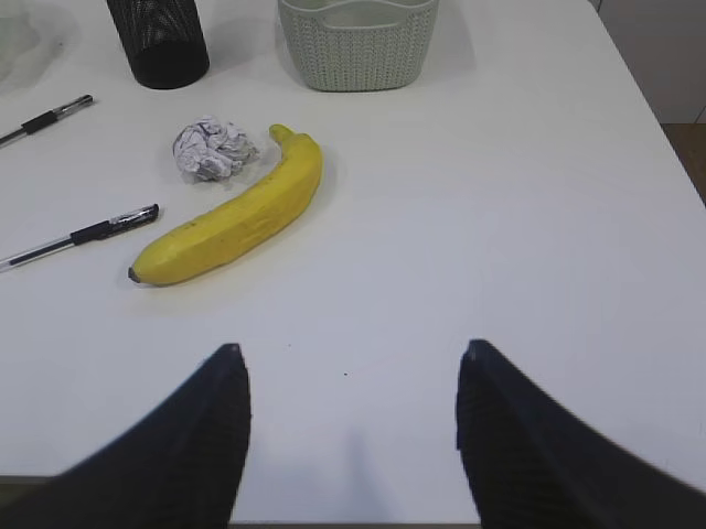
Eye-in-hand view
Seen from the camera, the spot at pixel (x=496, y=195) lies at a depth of 0.453 m.
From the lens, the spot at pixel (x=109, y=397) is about 0.349 m away.
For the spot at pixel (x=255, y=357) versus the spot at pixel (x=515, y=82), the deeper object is the spot at pixel (x=515, y=82).
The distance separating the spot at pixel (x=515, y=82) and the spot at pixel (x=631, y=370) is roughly 0.317 m.
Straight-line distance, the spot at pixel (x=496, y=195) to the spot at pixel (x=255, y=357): 0.237 m.
